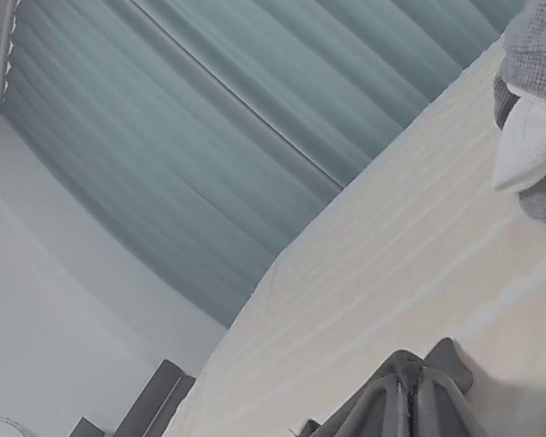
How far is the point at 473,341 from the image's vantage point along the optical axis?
0.191m

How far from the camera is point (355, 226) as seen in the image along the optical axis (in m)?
0.731

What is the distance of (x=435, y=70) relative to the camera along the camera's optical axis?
1.201m

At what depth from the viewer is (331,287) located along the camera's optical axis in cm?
57.5

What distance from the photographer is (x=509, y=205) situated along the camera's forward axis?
0.245 meters

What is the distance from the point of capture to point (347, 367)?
33.2cm

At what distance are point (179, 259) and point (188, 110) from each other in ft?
3.579

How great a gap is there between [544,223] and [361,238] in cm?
43.3

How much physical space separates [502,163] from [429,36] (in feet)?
4.113

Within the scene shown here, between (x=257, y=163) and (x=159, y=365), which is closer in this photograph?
(x=257, y=163)

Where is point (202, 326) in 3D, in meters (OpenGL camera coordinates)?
(-0.548, -0.801, -2.700)

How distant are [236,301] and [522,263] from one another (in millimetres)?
2455

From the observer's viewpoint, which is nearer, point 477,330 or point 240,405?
point 477,330

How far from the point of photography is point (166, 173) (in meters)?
2.143

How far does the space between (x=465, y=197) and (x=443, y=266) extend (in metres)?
0.099

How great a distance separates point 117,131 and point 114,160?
0.722 feet

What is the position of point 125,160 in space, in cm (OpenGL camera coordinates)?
(-93.9, 34.2, -225.0)

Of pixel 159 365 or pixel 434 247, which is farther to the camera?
pixel 159 365

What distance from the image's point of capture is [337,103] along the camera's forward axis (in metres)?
1.467

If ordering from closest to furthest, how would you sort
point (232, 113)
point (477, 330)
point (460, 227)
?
1. point (477, 330)
2. point (460, 227)
3. point (232, 113)

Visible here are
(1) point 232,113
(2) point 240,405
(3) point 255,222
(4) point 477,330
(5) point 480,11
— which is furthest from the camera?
(3) point 255,222

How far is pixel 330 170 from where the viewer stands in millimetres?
1649

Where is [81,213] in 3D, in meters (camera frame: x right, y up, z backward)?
(-1.473, 0.025, -2.702)
